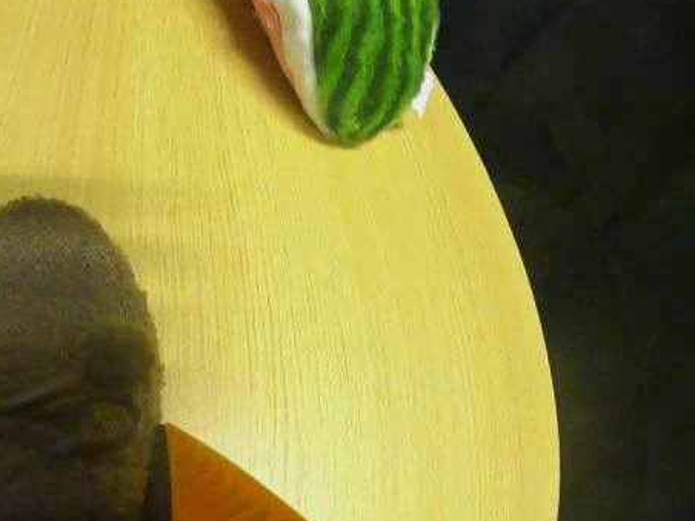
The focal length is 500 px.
Prompt: Point to the table, then give the depth in mm.
Response: (100, 120), 262mm

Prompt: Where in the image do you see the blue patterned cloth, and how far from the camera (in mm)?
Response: not visible

